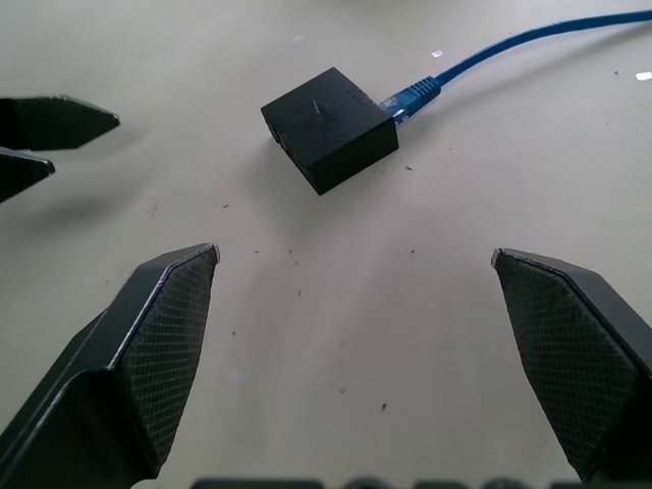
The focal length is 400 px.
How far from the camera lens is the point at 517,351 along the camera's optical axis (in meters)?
0.102

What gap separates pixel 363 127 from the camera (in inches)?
6.14

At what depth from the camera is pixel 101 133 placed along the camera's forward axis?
0.210 m

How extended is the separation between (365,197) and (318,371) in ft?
0.229

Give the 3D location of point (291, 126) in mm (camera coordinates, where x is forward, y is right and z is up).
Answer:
(169, -12, 49)

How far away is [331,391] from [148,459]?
6.5 cm

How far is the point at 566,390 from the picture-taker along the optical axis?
0.230ft

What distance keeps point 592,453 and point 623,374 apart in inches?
0.57

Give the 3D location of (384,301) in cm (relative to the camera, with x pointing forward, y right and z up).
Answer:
(13.2, 2.1, -1.9)

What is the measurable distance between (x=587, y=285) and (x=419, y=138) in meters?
0.108

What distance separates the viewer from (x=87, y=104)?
20.5 cm

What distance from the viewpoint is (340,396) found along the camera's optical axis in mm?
119

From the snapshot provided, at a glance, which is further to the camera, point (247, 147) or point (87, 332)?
point (247, 147)

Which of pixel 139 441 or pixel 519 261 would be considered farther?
pixel 519 261

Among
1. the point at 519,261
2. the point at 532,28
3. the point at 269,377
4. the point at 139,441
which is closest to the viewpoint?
the point at 139,441

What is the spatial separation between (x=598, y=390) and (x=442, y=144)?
117 mm

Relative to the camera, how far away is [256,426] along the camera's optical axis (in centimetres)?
11.7

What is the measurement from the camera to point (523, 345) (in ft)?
0.283

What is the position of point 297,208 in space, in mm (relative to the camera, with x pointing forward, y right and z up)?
(166, -9, 15)

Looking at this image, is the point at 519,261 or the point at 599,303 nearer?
the point at 599,303

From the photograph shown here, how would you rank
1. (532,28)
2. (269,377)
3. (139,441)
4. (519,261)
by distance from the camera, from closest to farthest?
(139,441) < (519,261) < (269,377) < (532,28)

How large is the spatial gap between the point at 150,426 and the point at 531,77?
17.9 cm

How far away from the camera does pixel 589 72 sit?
0.155 metres
